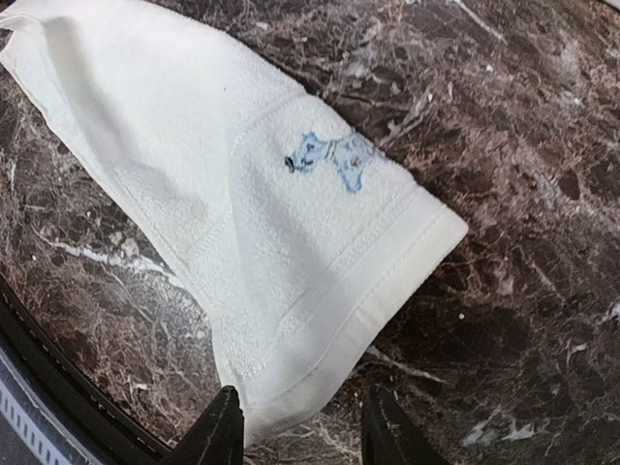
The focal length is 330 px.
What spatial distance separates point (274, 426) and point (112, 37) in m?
0.28

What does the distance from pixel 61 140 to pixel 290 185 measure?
196 millimetres

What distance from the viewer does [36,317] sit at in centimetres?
19.0

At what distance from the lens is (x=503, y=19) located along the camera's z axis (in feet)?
0.50

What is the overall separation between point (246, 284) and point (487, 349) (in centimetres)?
12.0

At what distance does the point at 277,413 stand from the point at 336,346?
0.124ft

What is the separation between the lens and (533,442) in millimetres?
125

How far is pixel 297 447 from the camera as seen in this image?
149 millimetres

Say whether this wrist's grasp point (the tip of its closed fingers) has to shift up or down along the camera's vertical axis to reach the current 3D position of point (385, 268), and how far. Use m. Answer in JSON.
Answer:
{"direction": "up", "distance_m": 0.037}

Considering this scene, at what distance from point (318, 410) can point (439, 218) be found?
0.311 ft

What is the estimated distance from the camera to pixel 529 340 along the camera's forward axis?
13.4cm

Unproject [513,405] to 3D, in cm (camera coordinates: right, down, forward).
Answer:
(11.0, 8.9, 13.1)

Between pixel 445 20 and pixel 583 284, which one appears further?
pixel 445 20

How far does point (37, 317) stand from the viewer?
0.19m

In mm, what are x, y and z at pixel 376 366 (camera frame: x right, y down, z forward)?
(36, 64, 147)

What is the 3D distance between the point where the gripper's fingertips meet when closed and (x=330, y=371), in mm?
32

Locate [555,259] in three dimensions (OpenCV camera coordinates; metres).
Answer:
(0.131, 0.013, 0.136)

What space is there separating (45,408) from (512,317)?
32.1cm

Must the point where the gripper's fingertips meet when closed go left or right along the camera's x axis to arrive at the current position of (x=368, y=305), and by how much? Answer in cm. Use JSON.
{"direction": "right", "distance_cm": 2.7}

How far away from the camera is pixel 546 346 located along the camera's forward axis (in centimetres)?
13.2

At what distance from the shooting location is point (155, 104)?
0.18 meters

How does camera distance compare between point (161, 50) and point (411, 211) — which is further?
point (161, 50)

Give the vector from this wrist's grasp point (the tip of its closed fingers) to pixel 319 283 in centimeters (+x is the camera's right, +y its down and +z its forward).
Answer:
(0.7, -3.2, 3.8)

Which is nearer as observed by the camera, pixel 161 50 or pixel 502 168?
pixel 502 168

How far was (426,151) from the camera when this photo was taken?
0.15 meters
